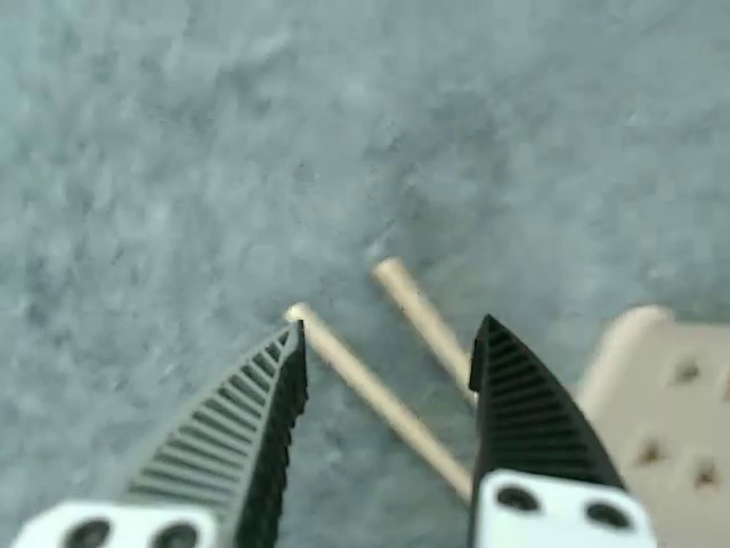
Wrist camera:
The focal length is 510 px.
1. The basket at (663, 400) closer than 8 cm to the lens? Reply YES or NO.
NO.
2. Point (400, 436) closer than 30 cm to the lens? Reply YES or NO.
YES.
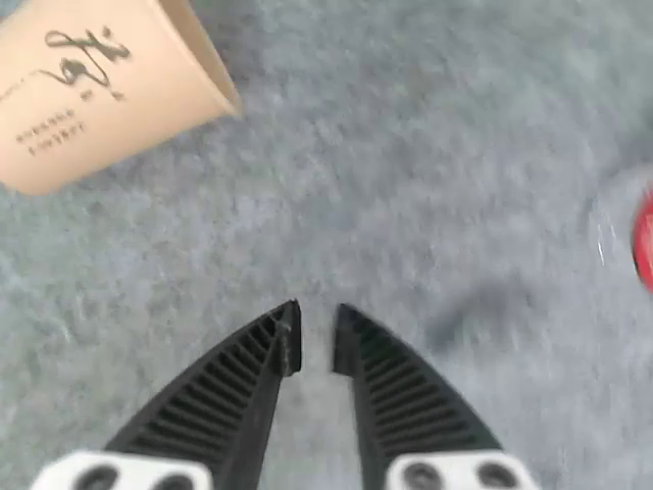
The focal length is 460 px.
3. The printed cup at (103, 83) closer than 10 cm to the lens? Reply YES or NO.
NO.
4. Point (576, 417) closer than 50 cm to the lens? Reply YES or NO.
YES.
